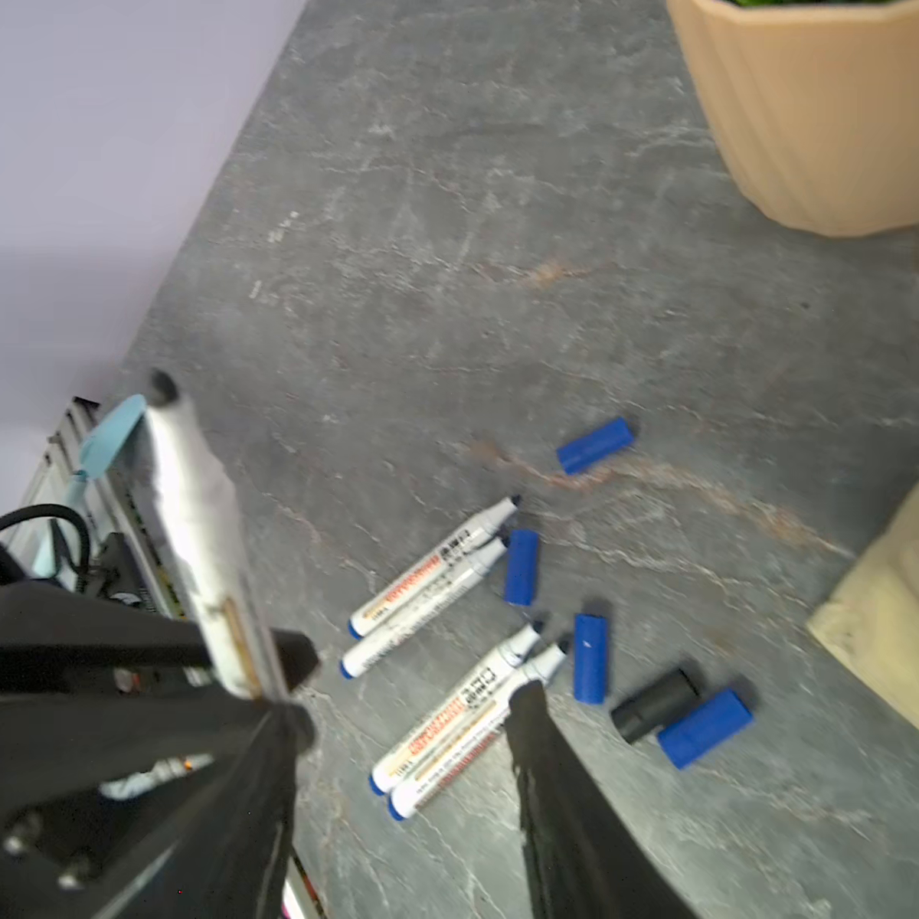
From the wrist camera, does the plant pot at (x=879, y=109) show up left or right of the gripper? Right
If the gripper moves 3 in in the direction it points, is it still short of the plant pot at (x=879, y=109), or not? Yes
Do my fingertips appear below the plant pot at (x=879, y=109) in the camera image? Yes
